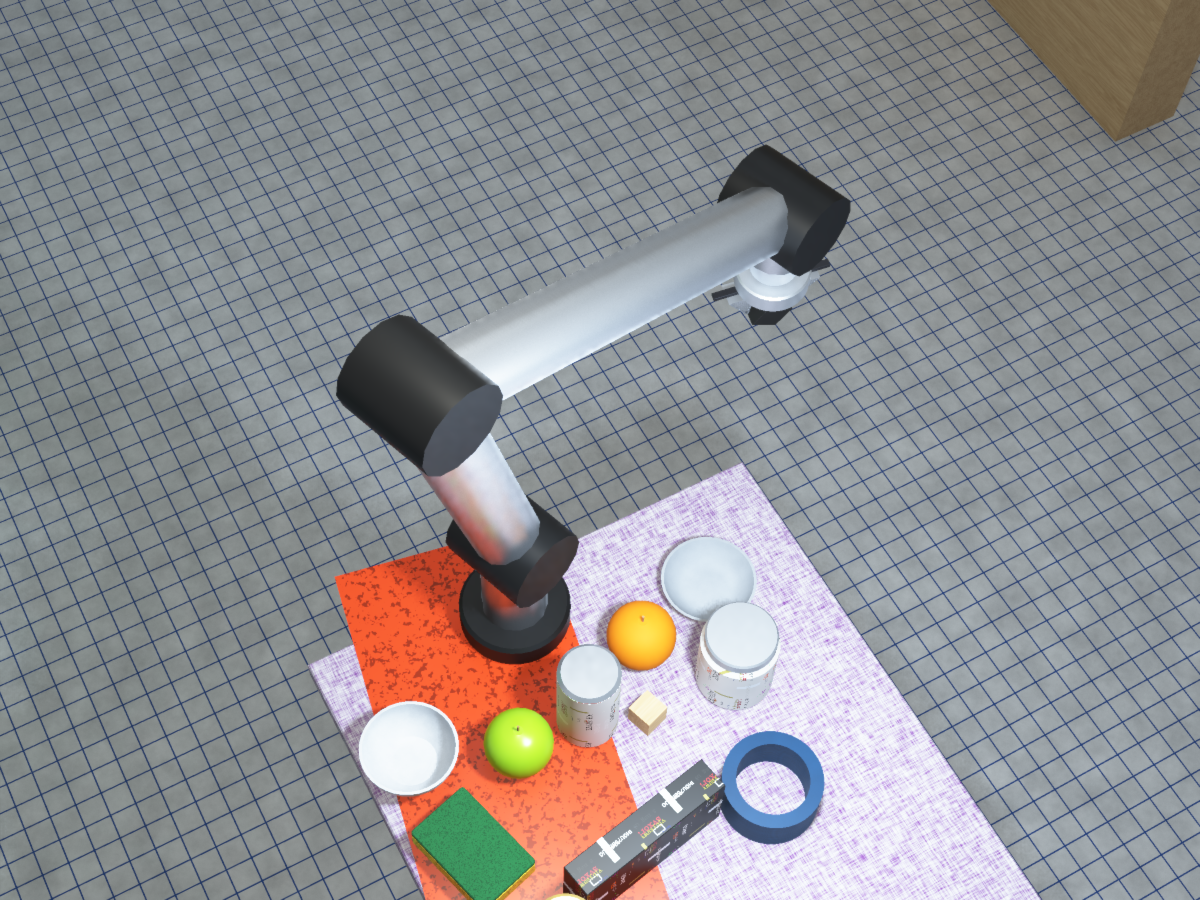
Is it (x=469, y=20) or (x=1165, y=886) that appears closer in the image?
(x=1165, y=886)

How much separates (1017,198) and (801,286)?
1637 millimetres

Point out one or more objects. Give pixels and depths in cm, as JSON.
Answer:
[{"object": "cube", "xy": [647, 713], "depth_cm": 188.6}, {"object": "box", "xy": [646, 836], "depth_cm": 175.4}]

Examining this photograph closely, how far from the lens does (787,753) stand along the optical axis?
6.104 ft

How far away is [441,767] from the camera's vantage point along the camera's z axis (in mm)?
1869

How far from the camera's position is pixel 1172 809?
2767 millimetres

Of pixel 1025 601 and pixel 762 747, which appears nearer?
pixel 762 747

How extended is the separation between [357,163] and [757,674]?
1.85 m

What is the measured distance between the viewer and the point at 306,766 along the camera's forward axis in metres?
2.77

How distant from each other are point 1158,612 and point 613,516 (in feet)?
2.98

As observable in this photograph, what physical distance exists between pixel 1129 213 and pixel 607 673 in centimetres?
198.3

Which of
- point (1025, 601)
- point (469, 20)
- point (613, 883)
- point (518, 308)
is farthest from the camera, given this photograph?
point (469, 20)

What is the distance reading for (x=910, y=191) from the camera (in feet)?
11.17

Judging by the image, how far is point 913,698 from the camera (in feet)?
9.37

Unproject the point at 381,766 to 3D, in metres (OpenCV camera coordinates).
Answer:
(-0.228, 0.330, 1.871)

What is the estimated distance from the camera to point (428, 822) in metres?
1.82

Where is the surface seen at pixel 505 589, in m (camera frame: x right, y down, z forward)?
(-0.095, 0.140, 1.798)

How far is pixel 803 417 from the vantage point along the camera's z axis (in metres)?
3.13
